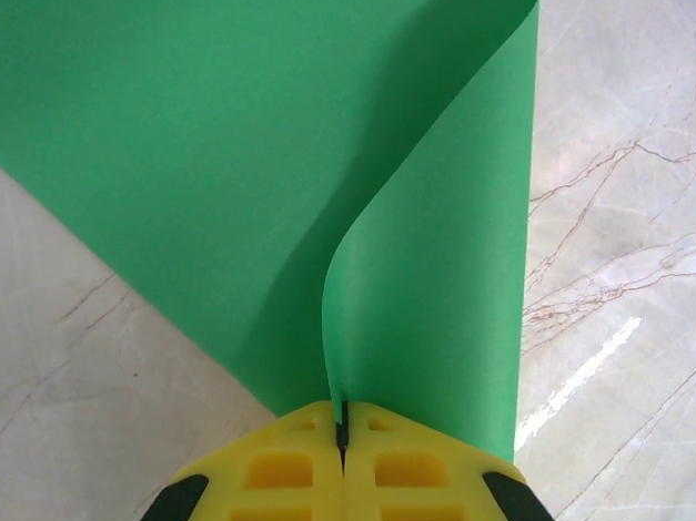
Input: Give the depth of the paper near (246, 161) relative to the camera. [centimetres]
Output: 8.1
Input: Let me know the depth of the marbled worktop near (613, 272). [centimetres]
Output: 11.4
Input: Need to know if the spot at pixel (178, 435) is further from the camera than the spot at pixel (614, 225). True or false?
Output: false
